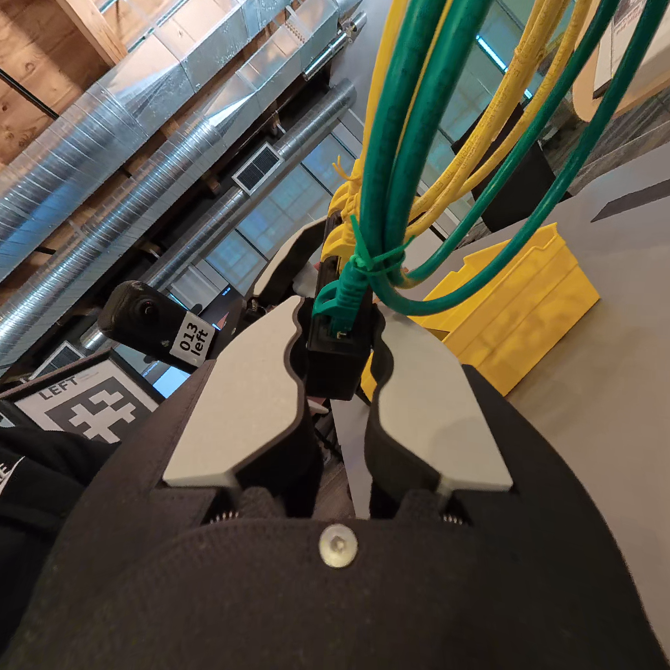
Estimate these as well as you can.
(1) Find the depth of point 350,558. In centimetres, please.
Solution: 5.0 cm
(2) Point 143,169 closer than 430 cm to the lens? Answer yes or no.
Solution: Yes
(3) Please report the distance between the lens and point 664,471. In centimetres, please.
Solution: 19.3 cm
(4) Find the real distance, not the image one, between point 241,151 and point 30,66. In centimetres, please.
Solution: 245.8 cm
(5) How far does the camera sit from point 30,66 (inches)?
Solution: 83.9 in
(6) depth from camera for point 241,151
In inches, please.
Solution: 171.2 in
